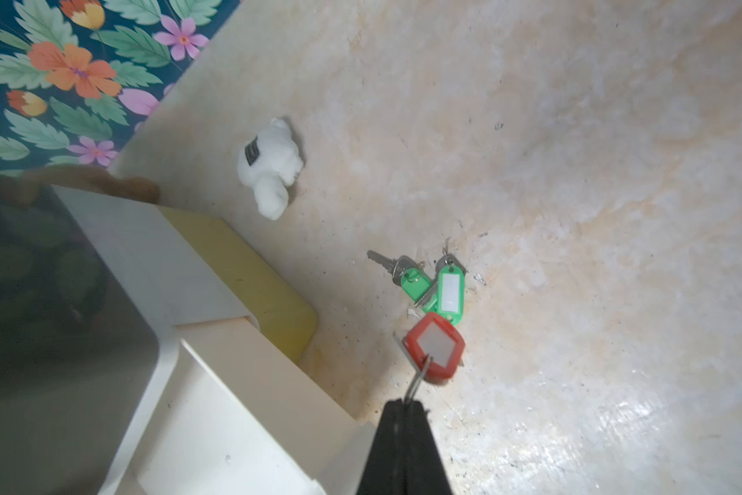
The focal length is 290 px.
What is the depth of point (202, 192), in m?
0.387
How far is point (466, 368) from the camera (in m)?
0.242
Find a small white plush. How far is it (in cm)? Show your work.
Pixel: (270, 166)
Endpoints: (245, 186), (300, 153)
Size in the image = √((300 − 245)² + (186 − 153)²) = 64 px
Physical size ≈ 6.4 cm
Depth = focal length × physical size / size in the image = 290 × 6.4 / 64 = 29.0 cm
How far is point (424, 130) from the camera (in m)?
0.270
